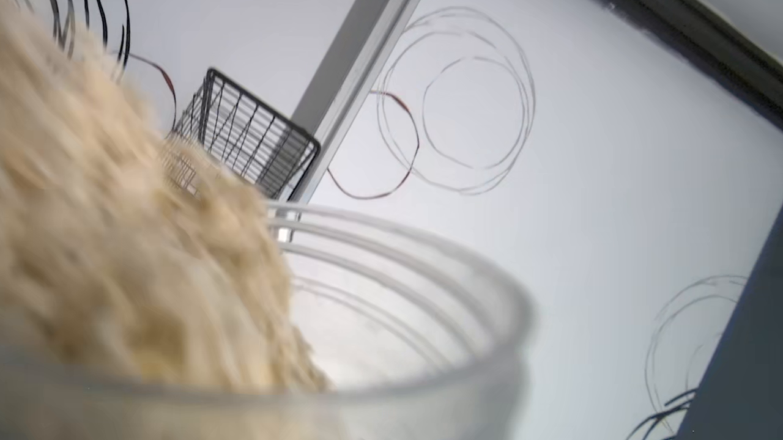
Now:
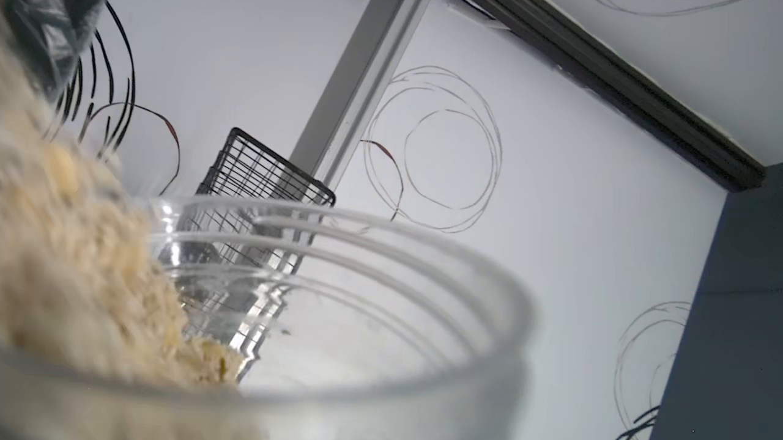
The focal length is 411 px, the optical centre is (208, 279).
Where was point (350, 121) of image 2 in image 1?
[360, 70]
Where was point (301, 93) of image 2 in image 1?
[310, 40]
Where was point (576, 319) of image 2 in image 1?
[608, 292]
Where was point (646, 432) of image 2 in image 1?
[679, 415]
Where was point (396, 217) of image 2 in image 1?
[409, 177]
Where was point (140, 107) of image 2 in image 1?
[135, 57]
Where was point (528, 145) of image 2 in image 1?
[568, 96]
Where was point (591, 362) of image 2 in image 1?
[621, 339]
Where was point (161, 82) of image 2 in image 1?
[157, 28]
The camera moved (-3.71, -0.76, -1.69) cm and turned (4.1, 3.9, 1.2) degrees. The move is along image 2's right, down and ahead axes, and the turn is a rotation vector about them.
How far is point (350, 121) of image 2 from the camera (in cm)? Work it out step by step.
Match in image 1: (360, 70)
Lens distortion: small, but non-square pixels can throw off triangulation
Depth by eye ≈ 49.6 cm
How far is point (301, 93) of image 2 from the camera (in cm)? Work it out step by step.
Match in image 1: (310, 40)
Lens distortion: small, but non-square pixels can throw off triangulation
Depth by eye ≈ 51.7 cm
